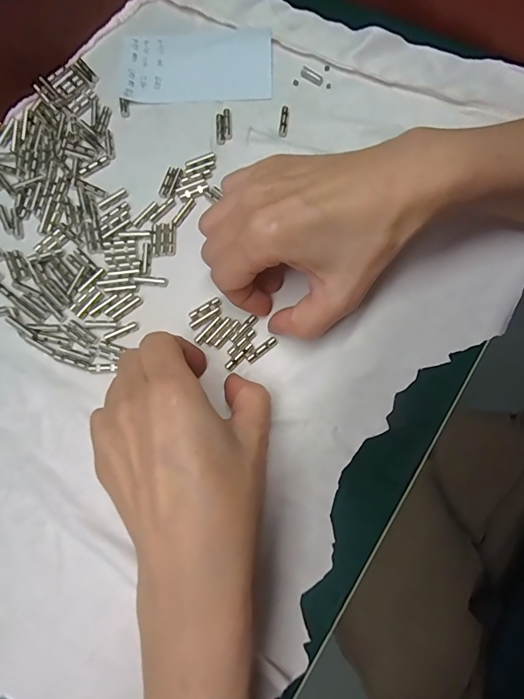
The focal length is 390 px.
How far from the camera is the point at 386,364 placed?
225 mm

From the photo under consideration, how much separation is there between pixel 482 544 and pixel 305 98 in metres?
0.388

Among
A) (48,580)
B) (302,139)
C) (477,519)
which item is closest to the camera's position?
(48,580)

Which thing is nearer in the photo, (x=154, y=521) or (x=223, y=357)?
(x=154, y=521)

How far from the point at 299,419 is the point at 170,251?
12.9 cm

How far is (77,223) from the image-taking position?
248mm

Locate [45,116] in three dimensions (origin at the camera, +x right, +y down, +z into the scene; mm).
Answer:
(-145, -157, 265)

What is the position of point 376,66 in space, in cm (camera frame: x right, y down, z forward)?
(7.8, -19.3, 26.8)

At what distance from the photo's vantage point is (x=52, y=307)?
237 millimetres

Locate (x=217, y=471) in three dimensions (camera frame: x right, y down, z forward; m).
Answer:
(-0.017, 0.048, 0.155)

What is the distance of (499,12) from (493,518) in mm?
382

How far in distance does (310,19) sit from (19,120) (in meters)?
0.212

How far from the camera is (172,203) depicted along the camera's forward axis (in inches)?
9.80

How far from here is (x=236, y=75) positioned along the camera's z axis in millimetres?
270

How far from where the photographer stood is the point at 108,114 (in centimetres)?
26.5

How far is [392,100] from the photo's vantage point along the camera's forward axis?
263 millimetres

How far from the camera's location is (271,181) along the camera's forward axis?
0.603 ft

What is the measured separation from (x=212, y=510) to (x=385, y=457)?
10.8 cm

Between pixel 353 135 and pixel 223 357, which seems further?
pixel 353 135

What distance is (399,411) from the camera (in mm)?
218

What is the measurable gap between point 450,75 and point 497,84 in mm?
31

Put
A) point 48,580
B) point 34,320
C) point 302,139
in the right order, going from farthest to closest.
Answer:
point 302,139 → point 34,320 → point 48,580
